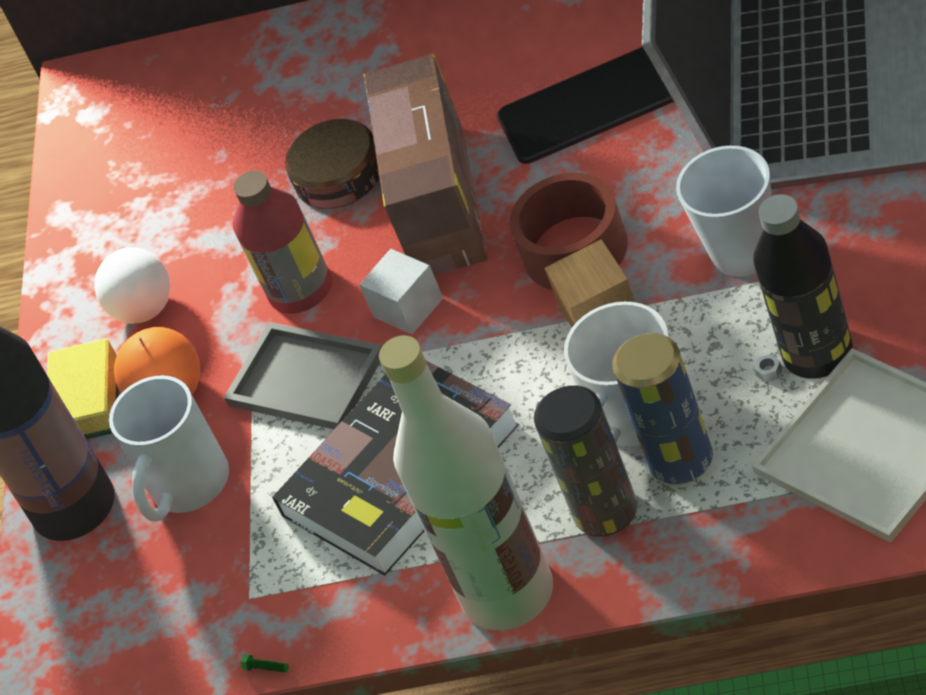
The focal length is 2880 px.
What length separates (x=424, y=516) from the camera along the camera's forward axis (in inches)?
84.56

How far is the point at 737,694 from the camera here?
1.65 meters

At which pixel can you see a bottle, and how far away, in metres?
(800, 291), 2.237 metres

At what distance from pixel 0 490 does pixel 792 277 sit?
57.37 inches

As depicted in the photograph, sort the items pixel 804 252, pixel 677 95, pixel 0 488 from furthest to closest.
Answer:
pixel 0 488 → pixel 677 95 → pixel 804 252

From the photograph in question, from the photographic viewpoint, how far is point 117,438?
2.35 m

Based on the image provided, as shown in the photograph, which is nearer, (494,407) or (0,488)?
(494,407)

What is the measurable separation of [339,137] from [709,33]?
1.146ft

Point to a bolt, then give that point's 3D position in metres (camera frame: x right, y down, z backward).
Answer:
[262,664], at (-0.158, 0.250, -2.274)

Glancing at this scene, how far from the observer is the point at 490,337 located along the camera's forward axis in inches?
96.04

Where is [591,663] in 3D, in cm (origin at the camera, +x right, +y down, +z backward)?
(13.6, 33.3, -303.6)

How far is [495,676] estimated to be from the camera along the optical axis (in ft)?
10.04

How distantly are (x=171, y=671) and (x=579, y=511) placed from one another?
35.4cm

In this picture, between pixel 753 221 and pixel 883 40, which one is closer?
pixel 753 221

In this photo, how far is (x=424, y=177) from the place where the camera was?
2442 millimetres

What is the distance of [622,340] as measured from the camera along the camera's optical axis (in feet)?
7.71

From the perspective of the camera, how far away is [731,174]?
2.40 metres

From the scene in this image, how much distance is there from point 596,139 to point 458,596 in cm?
51.1

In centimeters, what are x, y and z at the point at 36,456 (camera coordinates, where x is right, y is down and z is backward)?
(-34.7, 8.9, -234.1)
